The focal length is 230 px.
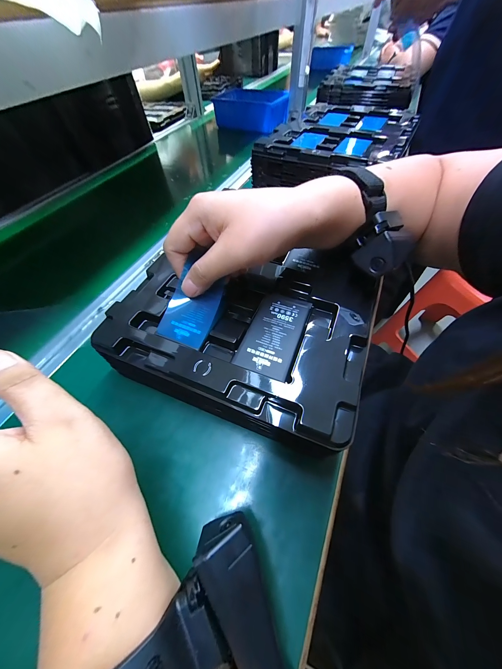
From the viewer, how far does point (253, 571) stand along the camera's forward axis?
12.3 cm

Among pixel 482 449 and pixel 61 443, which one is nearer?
pixel 61 443

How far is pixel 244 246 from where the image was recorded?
16.0 cm

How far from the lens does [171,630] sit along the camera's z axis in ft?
0.350

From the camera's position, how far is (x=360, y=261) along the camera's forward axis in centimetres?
19.5

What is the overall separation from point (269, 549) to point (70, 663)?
11.3cm

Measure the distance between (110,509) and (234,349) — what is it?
0.121 metres

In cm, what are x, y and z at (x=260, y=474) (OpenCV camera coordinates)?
(0.8, 11.3, 18.6)

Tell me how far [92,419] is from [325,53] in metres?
1.742

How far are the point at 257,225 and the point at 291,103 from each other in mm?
768

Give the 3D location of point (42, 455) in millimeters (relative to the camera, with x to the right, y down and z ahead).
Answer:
(-99, 58, 109)

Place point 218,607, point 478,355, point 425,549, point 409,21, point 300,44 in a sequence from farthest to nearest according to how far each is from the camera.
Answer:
point 300,44
point 409,21
point 478,355
point 425,549
point 218,607

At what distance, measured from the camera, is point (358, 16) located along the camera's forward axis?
1.388 metres

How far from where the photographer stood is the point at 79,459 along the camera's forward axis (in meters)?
0.114

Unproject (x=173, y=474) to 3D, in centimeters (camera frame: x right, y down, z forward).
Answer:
(-6.4, 11.4, 18.8)

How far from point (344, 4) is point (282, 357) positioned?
1349 millimetres

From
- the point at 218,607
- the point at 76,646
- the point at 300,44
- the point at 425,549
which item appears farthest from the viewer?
the point at 300,44

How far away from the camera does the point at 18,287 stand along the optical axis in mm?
388

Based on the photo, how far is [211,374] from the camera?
0.168 m

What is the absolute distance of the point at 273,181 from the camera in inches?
15.50

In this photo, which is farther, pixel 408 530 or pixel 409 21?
pixel 409 21

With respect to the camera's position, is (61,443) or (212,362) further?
(212,362)

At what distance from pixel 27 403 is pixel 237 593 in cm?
14.6
